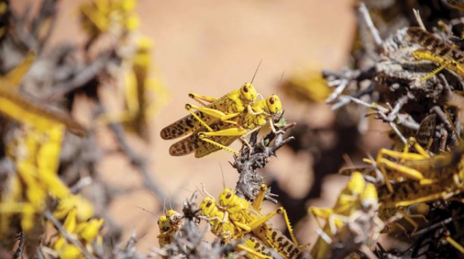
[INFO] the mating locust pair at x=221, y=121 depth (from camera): 197mm
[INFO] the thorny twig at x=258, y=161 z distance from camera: 160mm
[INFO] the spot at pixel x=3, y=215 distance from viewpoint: 173mm
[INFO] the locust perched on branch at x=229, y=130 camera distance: 186mm
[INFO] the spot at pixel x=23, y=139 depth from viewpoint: 203mm
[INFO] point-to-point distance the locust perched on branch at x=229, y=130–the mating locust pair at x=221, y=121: 13mm
